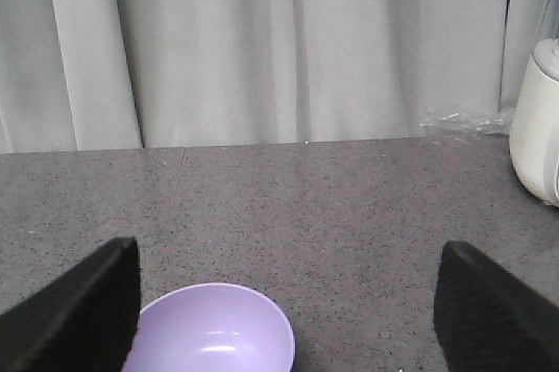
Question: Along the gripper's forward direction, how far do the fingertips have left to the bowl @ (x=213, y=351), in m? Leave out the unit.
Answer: 0.245

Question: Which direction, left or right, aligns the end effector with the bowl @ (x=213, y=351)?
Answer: left

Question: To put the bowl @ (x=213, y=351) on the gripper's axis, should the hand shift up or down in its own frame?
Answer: down

